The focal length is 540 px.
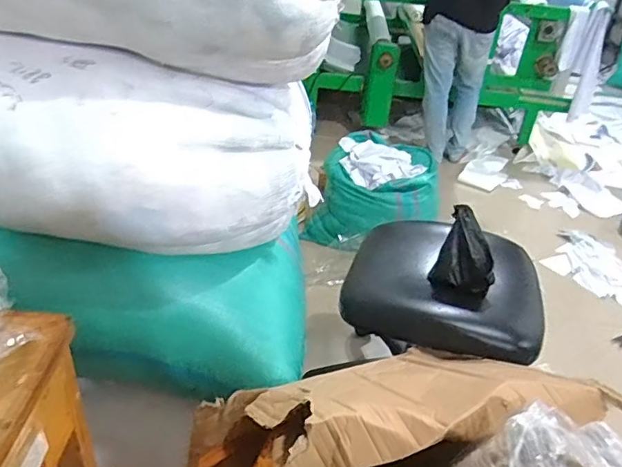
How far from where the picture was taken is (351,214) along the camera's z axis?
6.706ft

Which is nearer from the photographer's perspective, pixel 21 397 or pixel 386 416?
pixel 21 397

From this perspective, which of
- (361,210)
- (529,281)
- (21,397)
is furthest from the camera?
(361,210)

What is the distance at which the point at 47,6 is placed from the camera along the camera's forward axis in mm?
787

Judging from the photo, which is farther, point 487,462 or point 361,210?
point 361,210

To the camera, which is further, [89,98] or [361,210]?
[361,210]

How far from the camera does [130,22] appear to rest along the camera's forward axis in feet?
2.557

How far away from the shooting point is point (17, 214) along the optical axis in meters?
0.855

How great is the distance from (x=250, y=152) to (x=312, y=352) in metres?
1.098

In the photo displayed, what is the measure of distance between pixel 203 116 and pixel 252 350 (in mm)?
454

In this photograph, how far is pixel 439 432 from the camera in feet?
2.706

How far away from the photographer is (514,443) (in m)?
0.733

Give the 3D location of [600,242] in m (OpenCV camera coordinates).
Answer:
(1.321, 0.039, 2.462)

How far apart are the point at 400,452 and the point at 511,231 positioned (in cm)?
212.0

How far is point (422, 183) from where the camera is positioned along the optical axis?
2.037 m

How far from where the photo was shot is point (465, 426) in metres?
0.849

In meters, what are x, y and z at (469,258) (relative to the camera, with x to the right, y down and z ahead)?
(0.361, 0.056, 1.230)

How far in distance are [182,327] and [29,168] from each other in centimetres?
38.5

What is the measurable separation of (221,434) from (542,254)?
2123 mm

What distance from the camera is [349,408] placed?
82.4 cm

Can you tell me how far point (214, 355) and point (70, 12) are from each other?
2.055ft

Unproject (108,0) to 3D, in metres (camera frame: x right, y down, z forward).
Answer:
(-0.282, -0.324, 0.752)

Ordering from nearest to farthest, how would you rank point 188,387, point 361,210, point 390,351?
point 188,387 → point 390,351 → point 361,210
